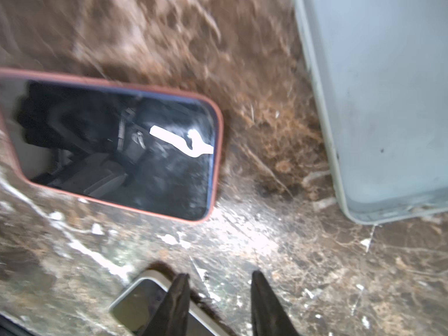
**Could you tell me whether the pink phone case at [110, 150] would fit into a gap 5 inches wide?**
yes

**As seen in the photo, which lies farther from the camera: the pink phone case at [110, 150] or the empty light blue case at [394, 103]?**
the pink phone case

